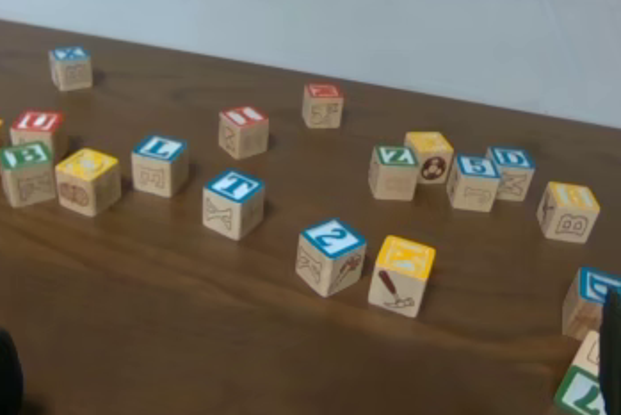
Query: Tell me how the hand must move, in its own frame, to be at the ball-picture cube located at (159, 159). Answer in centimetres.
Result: Left: 10.2 centimetres; down: 8.7 centimetres; forward: 28.8 centimetres.
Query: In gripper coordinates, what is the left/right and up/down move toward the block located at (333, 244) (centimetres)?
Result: Right: 1.5 centimetres; down: 10.9 centimetres.
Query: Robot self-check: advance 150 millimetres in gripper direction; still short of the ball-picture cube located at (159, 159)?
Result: Yes.
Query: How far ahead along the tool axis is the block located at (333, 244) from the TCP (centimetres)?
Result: 21.7 centimetres.
